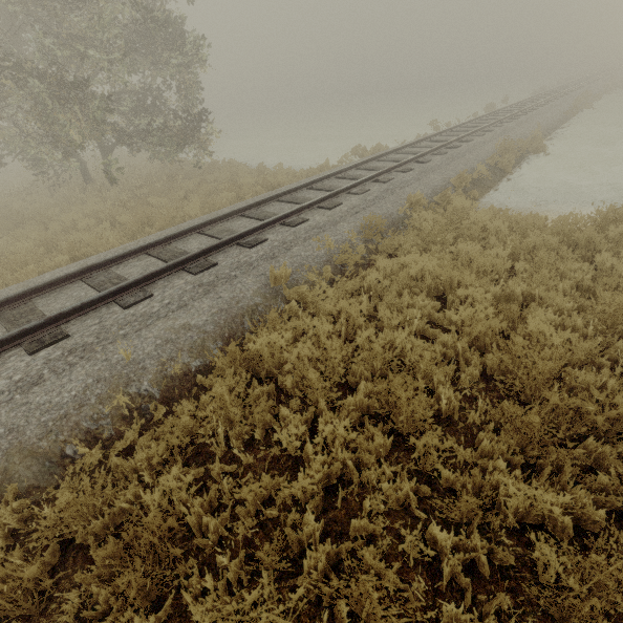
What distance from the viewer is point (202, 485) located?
3653 mm

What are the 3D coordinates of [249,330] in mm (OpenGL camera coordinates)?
(-1022, -324, -5490)

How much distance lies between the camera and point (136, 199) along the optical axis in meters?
13.6

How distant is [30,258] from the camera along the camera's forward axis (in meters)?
8.58

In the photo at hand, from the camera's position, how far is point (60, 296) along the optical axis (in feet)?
20.7

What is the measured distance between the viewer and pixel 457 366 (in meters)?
4.76

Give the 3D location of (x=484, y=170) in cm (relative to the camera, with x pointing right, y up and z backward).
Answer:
(563, 459, -1109)

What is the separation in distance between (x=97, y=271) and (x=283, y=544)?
252 inches

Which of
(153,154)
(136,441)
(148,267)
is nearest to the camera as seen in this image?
(136,441)

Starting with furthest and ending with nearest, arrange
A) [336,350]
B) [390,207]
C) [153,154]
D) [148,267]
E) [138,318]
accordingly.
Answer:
[153,154] > [390,207] > [148,267] > [138,318] > [336,350]

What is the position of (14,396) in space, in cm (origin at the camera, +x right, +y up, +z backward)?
(-386, -111, -432)

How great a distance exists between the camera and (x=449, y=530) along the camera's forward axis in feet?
10.0

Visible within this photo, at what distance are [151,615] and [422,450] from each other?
2788mm

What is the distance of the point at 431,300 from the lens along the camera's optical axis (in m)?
6.17

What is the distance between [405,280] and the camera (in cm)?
624

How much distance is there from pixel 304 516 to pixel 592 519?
2.44 m

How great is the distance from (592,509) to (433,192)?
9095 millimetres

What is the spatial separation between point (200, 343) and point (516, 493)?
4235 millimetres

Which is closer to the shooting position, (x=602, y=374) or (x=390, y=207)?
(x=602, y=374)

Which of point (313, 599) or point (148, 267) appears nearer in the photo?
point (313, 599)

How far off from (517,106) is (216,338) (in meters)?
28.1

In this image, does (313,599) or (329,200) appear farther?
(329,200)
